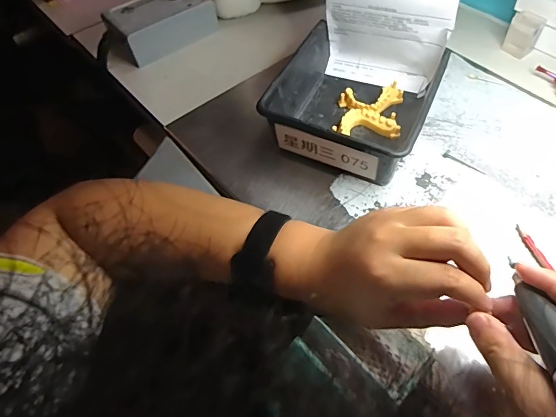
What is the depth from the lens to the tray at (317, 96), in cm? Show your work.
Edges: (274, 78), (420, 132)
Physical span across the view ≈ 17.8 cm
Span in pixels = √((420 - 274)² + (132 - 78)²) = 156 px
Focal length ≈ 410 px
Depth = focal length · physical span / span in pixels = 410 · 17.8 / 156 = 46.8 cm
